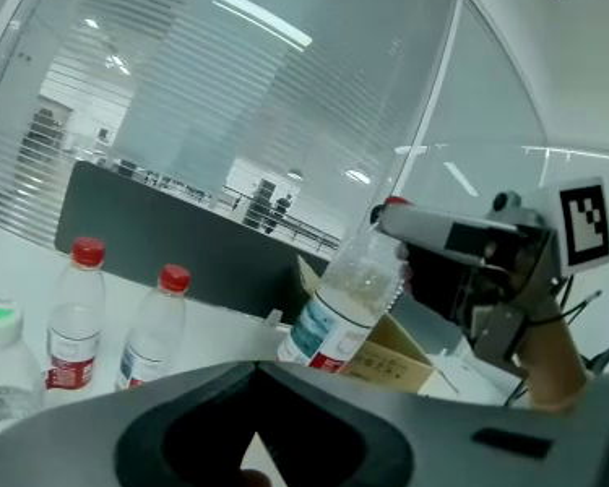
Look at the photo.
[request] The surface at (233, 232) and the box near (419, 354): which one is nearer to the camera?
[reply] the box near (419, 354)
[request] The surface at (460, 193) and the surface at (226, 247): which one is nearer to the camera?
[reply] the surface at (226, 247)
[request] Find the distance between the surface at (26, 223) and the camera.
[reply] 37.8 centimetres
